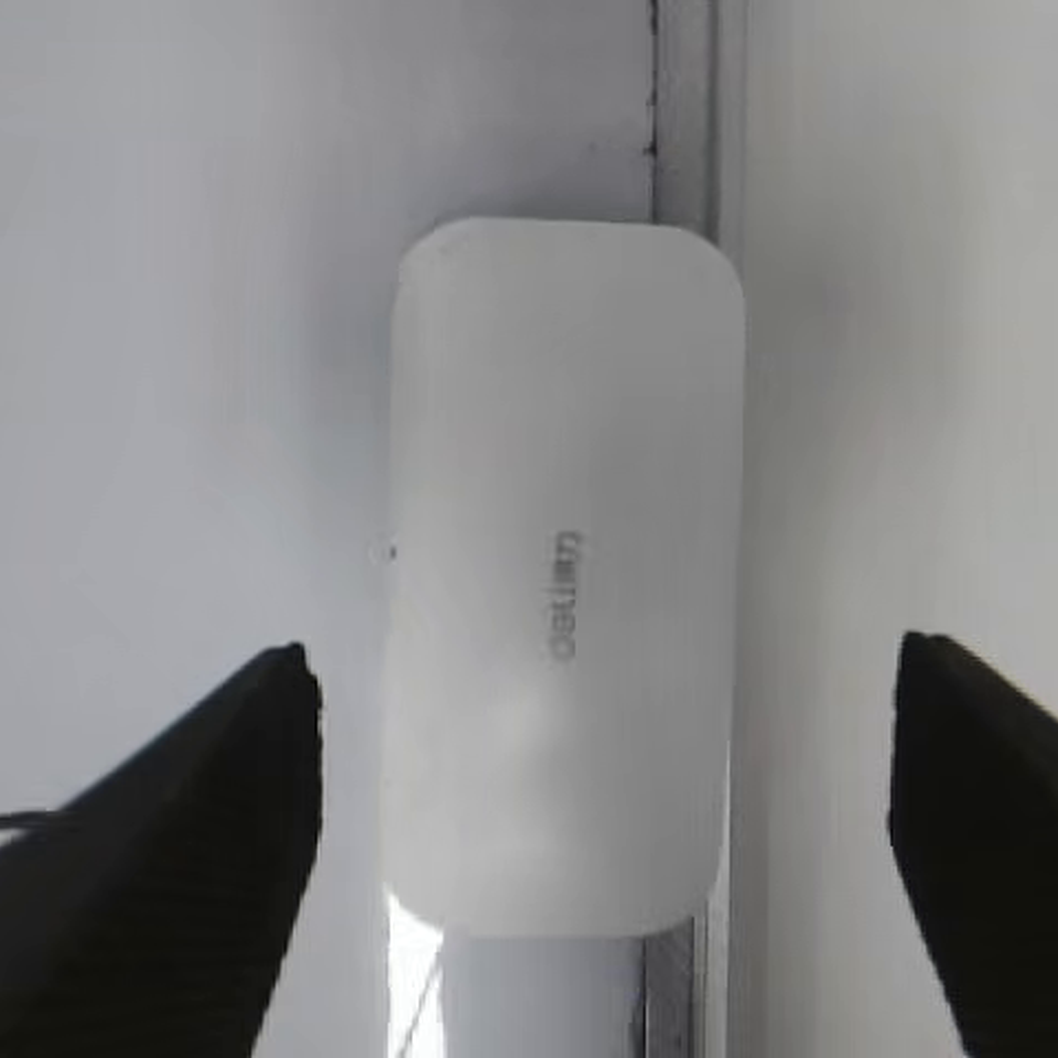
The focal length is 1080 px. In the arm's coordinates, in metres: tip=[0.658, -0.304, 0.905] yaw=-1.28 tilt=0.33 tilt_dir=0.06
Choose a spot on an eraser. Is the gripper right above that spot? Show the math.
Eraser: at (563, 605)
Spot straight below the gripper: (564, 584)
Offset right in the image ≈ -0.001 m
Offset up in the image ≈ -0.003 m
Image right, in the arm's axes = (cos(yaw), sin(yaw)) = (cos(-1.28), sin(-1.28)) = (0.287, -0.958)
Image up, in the arm's axes = (-sin(yaw), cos(yaw)) = (0.958, 0.287)
Move = offset right · image right + offset up · image up = -0.001 · (0.287, -0.958) + (-0.003) · (0.958, 0.287) = (-0.003, 0.000) m
New position = tip + move = (0.658, -0.304) + (-0.003, 0.000) = (0.655, -0.304) m
Length of the move = √((-0.003)² + 0.000²) = 0.003 m
Lined up (within 0.02 m)? 0.003 < 0.02, so yes
